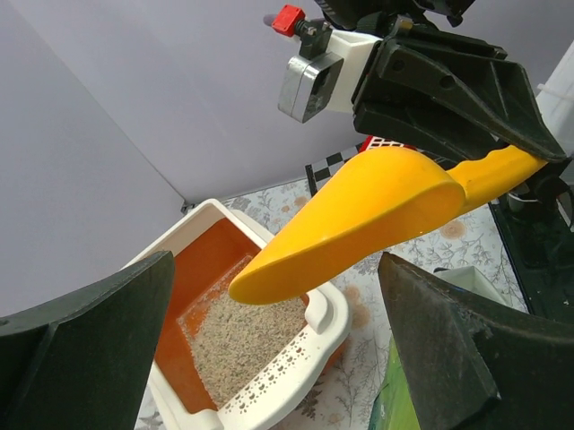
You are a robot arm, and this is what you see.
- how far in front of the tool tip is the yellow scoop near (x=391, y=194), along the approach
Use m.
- 0.014 metres in the pointing direction.
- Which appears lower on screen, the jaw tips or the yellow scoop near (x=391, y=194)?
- The jaw tips are lower in the picture.
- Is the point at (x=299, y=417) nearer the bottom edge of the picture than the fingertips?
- Yes.
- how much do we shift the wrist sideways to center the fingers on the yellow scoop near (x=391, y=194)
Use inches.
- Looks like 1.8 inches right.
